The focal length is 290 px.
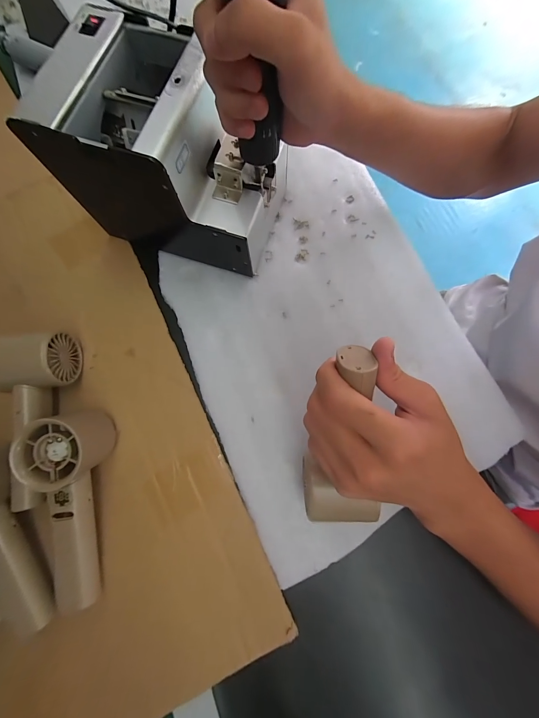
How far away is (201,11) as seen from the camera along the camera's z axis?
0.160m

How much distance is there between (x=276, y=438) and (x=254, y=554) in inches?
4.23

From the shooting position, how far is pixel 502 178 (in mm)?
300

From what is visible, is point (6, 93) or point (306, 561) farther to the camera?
point (6, 93)

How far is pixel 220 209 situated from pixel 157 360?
0.164m

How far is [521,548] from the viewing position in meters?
0.202

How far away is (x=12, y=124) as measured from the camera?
20.3cm

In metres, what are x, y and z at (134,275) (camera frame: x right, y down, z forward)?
(-0.155, -0.097, 0.330)

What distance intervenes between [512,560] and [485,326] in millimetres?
278

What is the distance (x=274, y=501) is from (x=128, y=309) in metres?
0.253

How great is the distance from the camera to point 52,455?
248 mm

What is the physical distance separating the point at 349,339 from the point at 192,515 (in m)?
0.234

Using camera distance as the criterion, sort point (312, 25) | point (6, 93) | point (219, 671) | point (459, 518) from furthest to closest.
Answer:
point (6, 93) → point (219, 671) → point (459, 518) → point (312, 25)

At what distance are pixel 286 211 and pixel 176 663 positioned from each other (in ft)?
1.481

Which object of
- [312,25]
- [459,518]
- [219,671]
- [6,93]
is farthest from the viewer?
[6,93]

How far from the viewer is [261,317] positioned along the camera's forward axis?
0.314 m

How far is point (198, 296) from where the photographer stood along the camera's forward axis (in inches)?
12.52

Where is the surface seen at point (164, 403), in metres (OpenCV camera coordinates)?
(-0.107, 0.044, 0.299)

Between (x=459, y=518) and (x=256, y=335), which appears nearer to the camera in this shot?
(x=459, y=518)

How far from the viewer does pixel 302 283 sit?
1.054ft

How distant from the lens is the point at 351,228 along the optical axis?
334 millimetres

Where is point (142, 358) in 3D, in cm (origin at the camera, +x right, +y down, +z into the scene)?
(-13.4, -0.1, 30.9)
